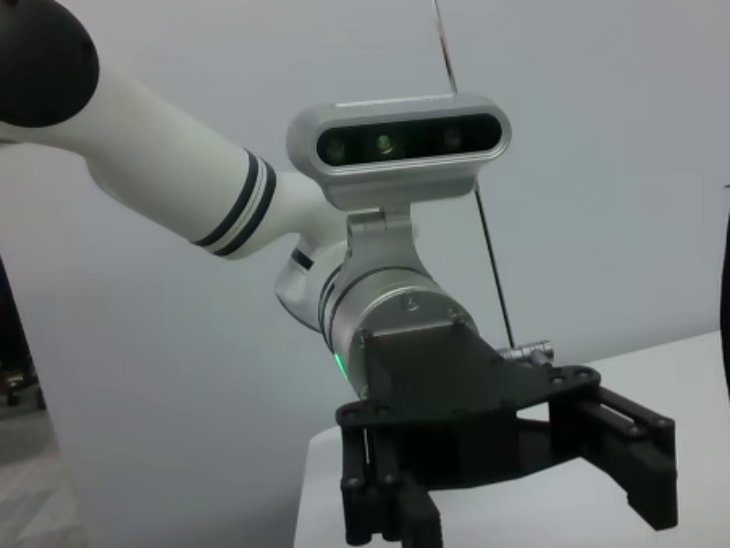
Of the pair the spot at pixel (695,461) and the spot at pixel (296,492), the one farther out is the spot at pixel (296,492).
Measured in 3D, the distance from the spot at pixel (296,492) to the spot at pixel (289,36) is 392 mm.
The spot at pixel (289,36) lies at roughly 802 mm from the camera.
